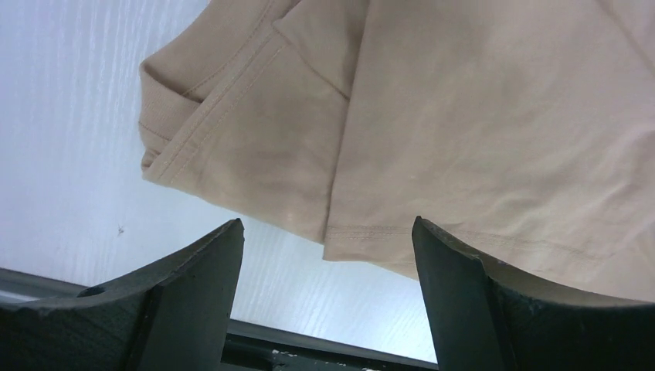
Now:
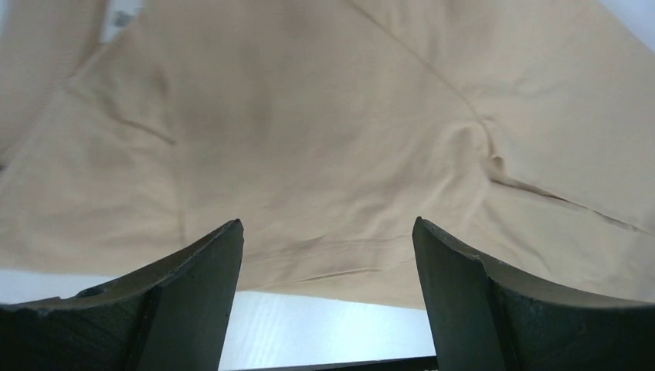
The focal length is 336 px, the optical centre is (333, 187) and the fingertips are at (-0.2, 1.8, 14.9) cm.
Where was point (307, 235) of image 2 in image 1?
[446, 219]
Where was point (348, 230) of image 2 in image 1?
[489, 223]
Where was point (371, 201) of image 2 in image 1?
[523, 195]
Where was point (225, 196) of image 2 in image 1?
[378, 161]
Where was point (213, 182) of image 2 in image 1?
[372, 144]
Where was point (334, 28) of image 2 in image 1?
out of view
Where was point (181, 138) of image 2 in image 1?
[355, 94]
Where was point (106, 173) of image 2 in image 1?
[282, 116]
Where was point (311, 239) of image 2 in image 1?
[449, 224]
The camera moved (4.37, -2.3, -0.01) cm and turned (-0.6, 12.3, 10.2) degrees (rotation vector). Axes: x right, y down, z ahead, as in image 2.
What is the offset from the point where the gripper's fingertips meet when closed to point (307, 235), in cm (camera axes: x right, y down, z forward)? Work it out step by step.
Same point in image 1: (446, 219)
Lens distortion: small
Without the rotation = (446, 219) rotated by (0.6, -12.3, -10.2) degrees = (374, 201)
Shift in x = 374 − 307 = 67 px
Pixels from centre = 374 − 333 = 41 px
Depth = (focal length × move right − pixels from centre × move ahead) / shift = (336 × 4.37 − 41 × (-0.01)) / 67 = (1468.32 − (-0.41)) / 67 = 1468.73 / 67 = 21.9 cm
Right of the camera = (x − centre x) × depth / focal length = (307 − 333) × 21.9 / 336 = -1.7 cm
Down from the camera = (y − centre y) × depth / focal length = (235 − 187) × 21.9 / 336 = 3.1 cm
From the fingertips = (right, down, depth) − fingertips = (-1.7, 3.1, 21.9) − (-0.2, 1.8, 14.9) = (-1.5, 1.3, 7.0) cm
Between the fingers? no
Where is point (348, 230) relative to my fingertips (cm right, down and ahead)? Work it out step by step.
Same point in image 1: (489, 223)
Lens distortion: small
Without the rotation = (489, 223) rotated by (0.6, -12.3, -10.2) degrees = (412, 197)
Shift in x = 412 − 348 = 64 px
Pixels from centre = 412 − 333 = 79 px
Depth = (focal length × move right − pixels from centre × move ahead) / shift = (336 × 4.37 − 79 × (-0.01)) / 64 = (1468.32 − (-0.79)) / 64 = 1469.11 / 64 = 23.0 cm
Right of the camera = (x − centre x) × depth / focal length = (348 − 333) × 23.0 / 336 = 1.0 cm
Down from the camera = (y − centre y) × depth / focal length = (230 − 187) × 23.0 / 336 = 2.9 cm
From the fingertips = (right, down, depth) − fingertips = (1.0, 2.9, 23.0) − (-0.2, 1.8, 14.9) = (1.2, 1.1, 8.1) cm
Between the fingers? no
